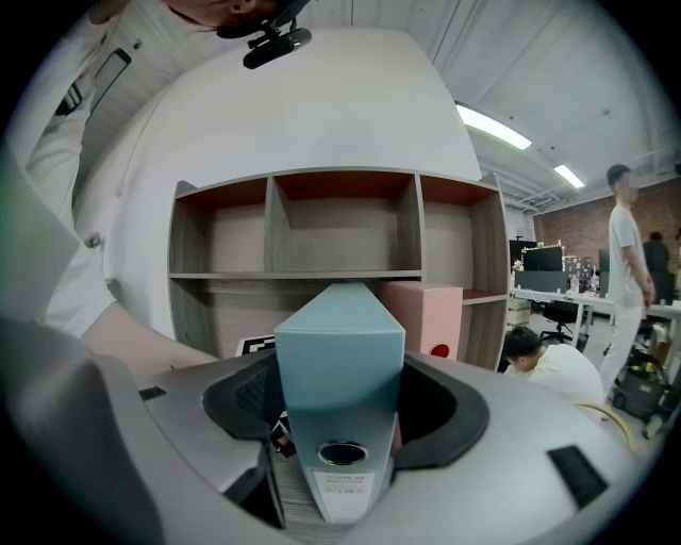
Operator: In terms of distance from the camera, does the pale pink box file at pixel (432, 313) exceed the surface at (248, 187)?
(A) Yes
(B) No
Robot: B
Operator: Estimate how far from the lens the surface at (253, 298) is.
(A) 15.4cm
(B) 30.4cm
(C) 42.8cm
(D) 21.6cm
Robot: C
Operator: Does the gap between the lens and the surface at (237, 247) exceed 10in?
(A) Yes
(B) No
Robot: A
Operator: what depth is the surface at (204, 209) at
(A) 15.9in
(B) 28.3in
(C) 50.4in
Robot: A
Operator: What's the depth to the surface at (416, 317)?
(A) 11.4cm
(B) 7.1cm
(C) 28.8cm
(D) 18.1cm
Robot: D
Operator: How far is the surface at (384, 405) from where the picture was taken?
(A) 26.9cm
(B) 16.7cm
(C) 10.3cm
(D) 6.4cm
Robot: D
